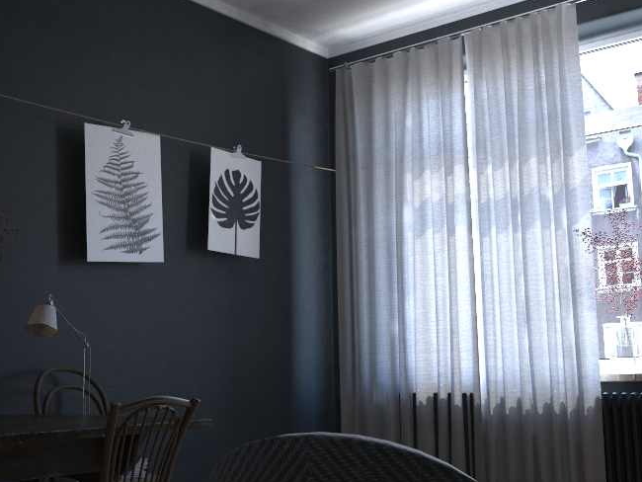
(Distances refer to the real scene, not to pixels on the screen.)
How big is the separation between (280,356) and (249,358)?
0.90 feet

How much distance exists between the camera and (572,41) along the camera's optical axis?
15.0ft

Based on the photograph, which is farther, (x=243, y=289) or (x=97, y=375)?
(x=243, y=289)

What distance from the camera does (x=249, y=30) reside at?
528 centimetres

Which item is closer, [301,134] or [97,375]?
[97,375]

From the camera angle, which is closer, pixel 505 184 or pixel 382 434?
pixel 505 184

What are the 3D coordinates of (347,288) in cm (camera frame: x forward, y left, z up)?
(535, -16, -29)

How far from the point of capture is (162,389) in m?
4.47

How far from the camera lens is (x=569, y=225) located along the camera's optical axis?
4.45m

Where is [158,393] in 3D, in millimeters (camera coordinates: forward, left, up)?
(4445, 822, -772)

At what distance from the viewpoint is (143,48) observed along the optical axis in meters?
4.60

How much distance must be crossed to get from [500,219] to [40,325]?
247cm

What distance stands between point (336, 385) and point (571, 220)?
6.25 feet

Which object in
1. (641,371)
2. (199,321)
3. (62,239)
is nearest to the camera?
(62,239)

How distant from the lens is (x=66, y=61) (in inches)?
166

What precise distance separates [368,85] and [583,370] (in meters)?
2.19

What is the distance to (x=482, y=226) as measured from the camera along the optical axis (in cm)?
475

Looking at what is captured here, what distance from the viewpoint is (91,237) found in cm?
410

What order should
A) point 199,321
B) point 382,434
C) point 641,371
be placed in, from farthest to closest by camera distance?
point 382,434 → point 199,321 → point 641,371

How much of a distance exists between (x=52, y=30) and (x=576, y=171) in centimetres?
268

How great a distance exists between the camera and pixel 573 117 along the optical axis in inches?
178

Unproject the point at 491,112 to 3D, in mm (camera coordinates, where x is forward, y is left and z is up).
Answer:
(4797, -936, 708)

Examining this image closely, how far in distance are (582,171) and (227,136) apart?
1972 millimetres
